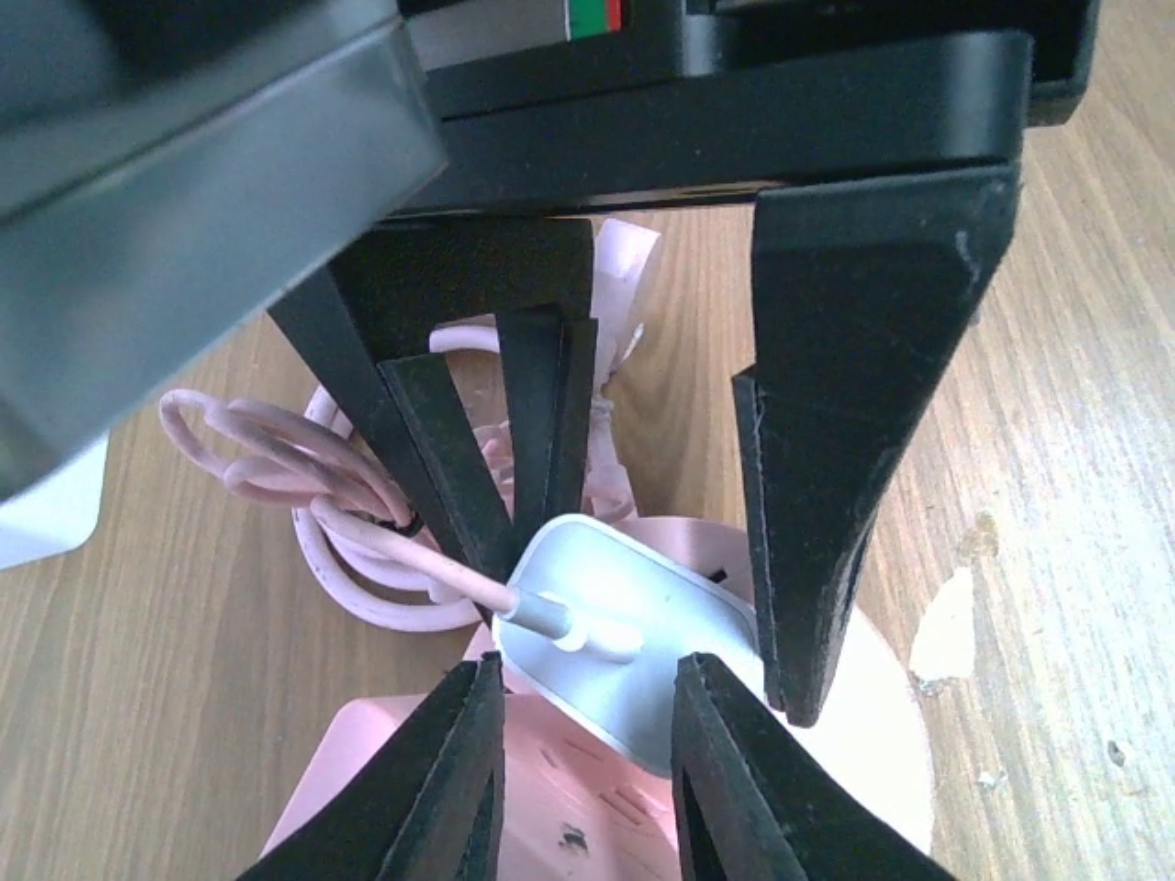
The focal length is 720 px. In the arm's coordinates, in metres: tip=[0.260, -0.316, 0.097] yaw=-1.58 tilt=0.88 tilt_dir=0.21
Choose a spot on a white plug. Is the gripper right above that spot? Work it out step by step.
White plug: pixel (634, 634)
Going straight down, the gripper lands at: (603, 709)
Error right in the picture ≈ 0.005 m
Error up in the picture ≈ 0.010 m
Picture right, in the arm's axes = (cos(yaw), sin(yaw)) = (cos(-1.58), sin(-1.58)) = (-0.009, -1.000)
Picture up, in the arm's axes = (-sin(yaw), cos(yaw)) = (1.000, -0.009)
Move = error right × picture right + error up × picture up = 0.005 × (-0.009, -1.000) + 0.010 × (1.000, -0.009) = (0.010, -0.005) m
Target = tip + move = (0.260, -0.316) + (0.010, -0.005) = (0.270, -0.321) m
Distance to move = √(0.010² + (-0.005)²) = 0.011 m
Lined up (within 0.02 m)? 0.011 < 0.02, so yes
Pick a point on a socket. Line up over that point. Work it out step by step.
Socket: pixel (634, 573)
Going straight down, the gripper lands at: (603, 709)
Error right in the picture ≈ 0.005 m
Error up in the picture ≈ 0.019 m
Picture right, in the arm's axes = (cos(yaw), sin(yaw)) = (cos(-1.58), sin(-1.58)) = (-0.009, -1.000)
Picture up, in the arm's axes = (-sin(yaw), cos(yaw)) = (1.000, -0.009)
Move = error right × picture right + error up × picture up = 0.005 × (-0.009, -1.000) + 0.019 × (1.000, -0.009) = (0.019, -0.005) m
Target = tip + move = (0.260, -0.316) + (0.019, -0.005) = (0.279, -0.321) m
Distance to move = √(0.019² + (-0.005)²) = 0.01965 m
Lined up before moving (within 0.02 m)? 0.01965 < 0.02, so yes
